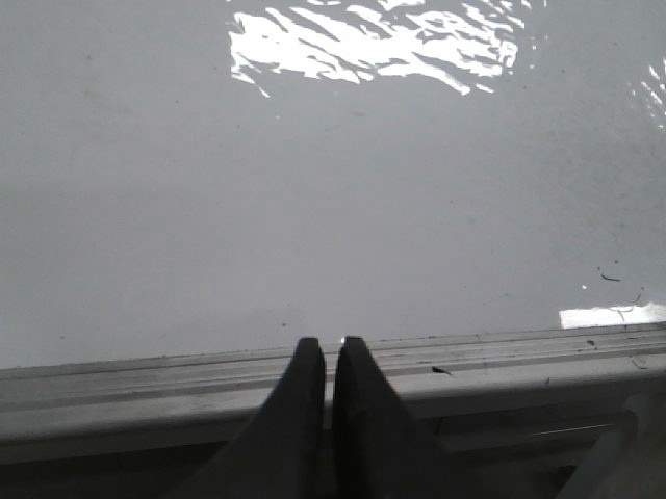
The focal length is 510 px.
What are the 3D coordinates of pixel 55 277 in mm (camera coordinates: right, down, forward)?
(-83, 15, 155)

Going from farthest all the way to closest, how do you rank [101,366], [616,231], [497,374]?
[616,231]
[497,374]
[101,366]

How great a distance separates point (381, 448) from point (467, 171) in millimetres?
133

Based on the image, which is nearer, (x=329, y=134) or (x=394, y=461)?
(x=394, y=461)

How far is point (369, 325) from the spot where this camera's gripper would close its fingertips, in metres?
0.058

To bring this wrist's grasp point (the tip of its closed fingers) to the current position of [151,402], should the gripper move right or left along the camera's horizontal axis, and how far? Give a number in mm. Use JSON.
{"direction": "left", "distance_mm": 52}

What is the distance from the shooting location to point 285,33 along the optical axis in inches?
7.10

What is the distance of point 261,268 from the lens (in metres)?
0.168

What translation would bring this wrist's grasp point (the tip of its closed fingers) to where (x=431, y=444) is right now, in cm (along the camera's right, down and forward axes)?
(1.5, -0.2, -4.2)

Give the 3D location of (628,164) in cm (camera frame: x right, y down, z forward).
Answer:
(11.6, -2.5, 20.5)

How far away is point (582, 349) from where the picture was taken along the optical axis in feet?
0.614

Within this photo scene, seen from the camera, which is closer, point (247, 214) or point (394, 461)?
point (394, 461)

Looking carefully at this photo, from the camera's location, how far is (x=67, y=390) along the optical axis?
0.144 m

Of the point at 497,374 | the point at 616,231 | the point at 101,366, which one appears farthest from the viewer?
the point at 616,231

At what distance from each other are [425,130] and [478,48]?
40 millimetres

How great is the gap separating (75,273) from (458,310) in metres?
0.125

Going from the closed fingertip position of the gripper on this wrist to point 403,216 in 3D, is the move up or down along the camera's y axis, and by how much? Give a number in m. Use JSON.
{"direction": "up", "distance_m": 0.037}

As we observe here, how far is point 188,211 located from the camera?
16.6 cm

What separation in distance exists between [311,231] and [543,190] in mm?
90

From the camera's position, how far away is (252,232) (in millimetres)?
169

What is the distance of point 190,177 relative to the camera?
167 millimetres

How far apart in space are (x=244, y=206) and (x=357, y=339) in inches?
2.91

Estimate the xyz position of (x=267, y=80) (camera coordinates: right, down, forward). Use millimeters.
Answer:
(-23, -51, 176)

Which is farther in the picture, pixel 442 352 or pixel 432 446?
pixel 442 352

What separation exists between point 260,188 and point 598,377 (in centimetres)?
13.5

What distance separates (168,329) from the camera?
0.525 feet

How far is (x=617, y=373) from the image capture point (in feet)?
0.604
